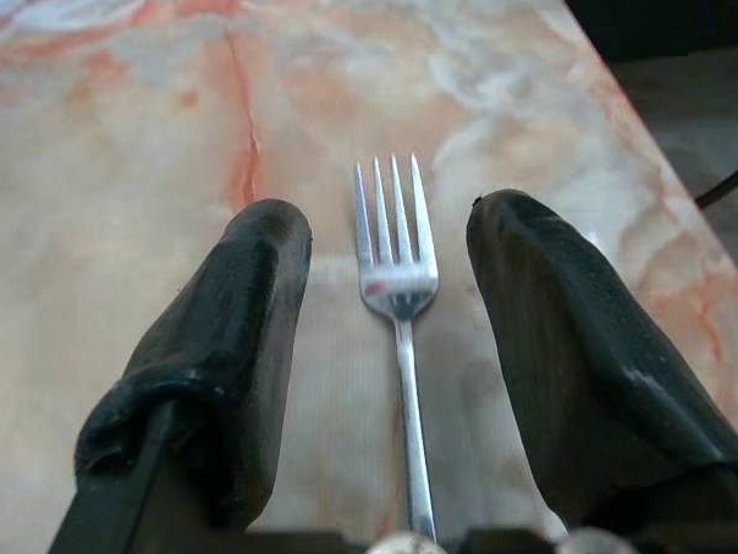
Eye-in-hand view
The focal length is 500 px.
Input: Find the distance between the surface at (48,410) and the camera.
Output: 12.8 cm or so.
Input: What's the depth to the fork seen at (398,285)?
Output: Roughly 13.5 cm from the viewpoint.
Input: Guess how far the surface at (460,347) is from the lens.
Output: The camera is 12.3 cm from the surface at (460,347).
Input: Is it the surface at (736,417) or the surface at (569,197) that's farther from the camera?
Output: That's the surface at (569,197).
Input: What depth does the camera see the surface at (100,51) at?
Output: 25.5 cm, roughly.
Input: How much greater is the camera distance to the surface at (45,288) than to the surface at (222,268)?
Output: The surface at (45,288) is farther by 8.8 cm.
